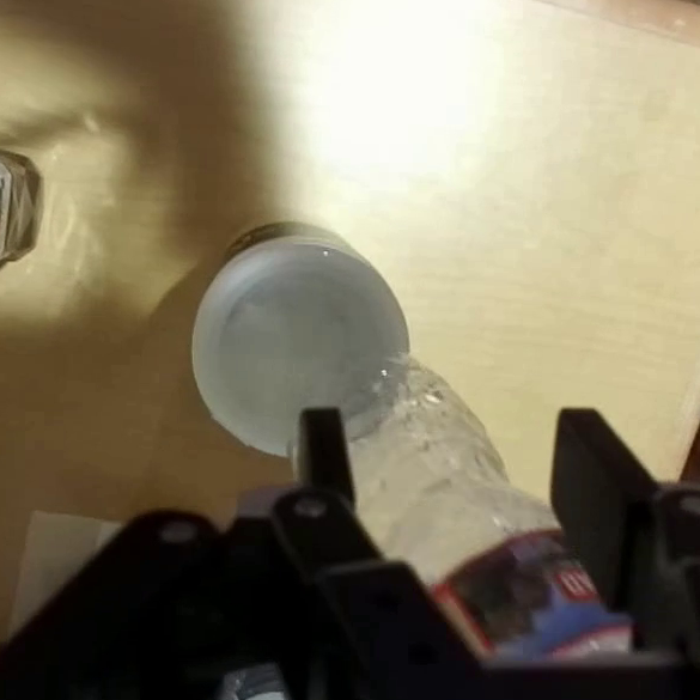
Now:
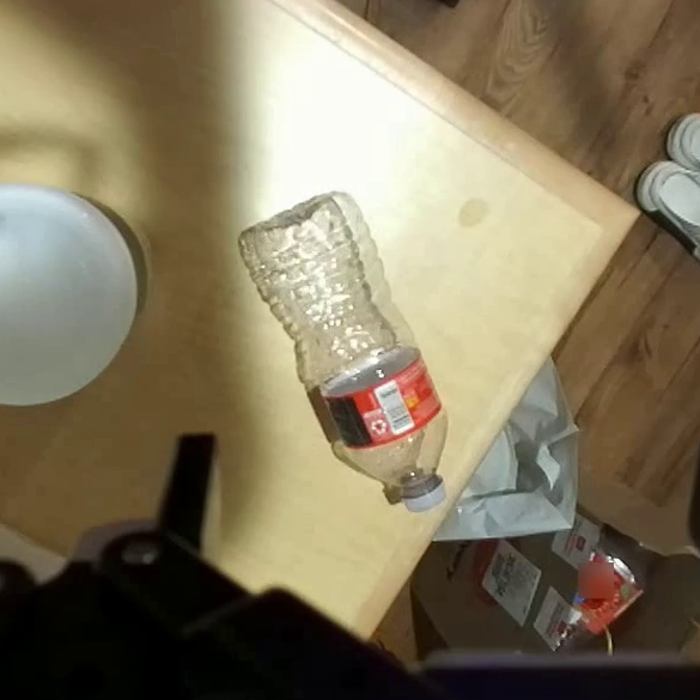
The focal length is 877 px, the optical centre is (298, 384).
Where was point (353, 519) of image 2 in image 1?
hidden
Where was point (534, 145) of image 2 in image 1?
out of view
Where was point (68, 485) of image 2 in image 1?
hidden
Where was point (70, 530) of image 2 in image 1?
hidden
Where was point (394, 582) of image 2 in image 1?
hidden
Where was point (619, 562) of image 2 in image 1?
out of view
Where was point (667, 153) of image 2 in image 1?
out of view
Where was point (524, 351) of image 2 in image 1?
out of view
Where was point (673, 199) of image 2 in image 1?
out of view
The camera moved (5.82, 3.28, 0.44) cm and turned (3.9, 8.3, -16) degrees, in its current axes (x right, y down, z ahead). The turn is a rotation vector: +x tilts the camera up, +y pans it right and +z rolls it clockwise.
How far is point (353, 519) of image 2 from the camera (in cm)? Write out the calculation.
In image 1: hidden, so can't triangulate
Depth by eye ≈ 59.2 cm
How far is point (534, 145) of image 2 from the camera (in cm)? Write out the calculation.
In image 1: out of view, so can't triangulate
Depth by eye ≈ 56.3 cm
